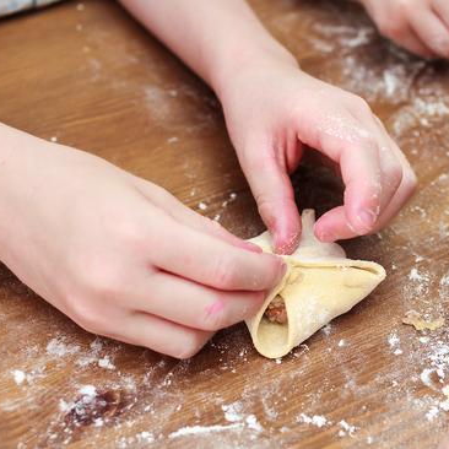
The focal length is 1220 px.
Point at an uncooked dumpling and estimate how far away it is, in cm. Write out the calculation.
Location: (309, 291)
Endpoints: (255, 346), (344, 250)
Size in pixels = √((344 − 255)² + (346 − 250)²) = 131 px
True size ≈ 5.8 cm
Depth = focal length × true size ÷ size in pixels = 1220 × 5.8 ÷ 131 = 54.0 cm
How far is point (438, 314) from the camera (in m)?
0.562
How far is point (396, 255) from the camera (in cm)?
58.8
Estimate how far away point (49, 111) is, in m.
0.650
